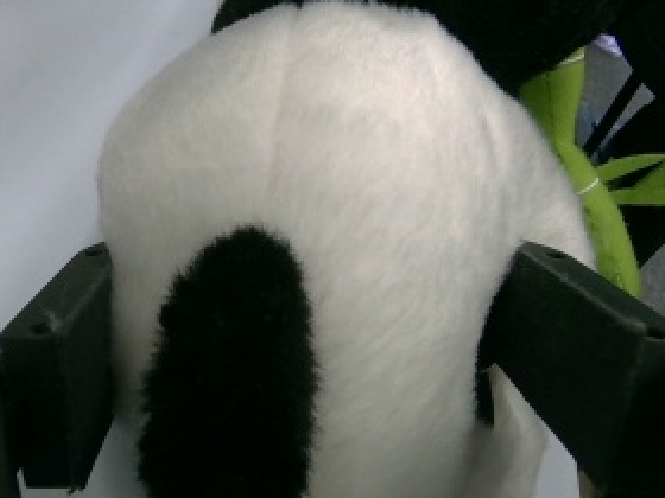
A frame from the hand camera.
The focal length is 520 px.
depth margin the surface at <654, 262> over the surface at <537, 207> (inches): 47
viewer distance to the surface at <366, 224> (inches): 3
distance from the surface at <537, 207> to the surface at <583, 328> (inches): 1
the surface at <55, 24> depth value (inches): 10
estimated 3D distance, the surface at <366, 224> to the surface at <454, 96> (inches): 1
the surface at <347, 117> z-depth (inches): 3
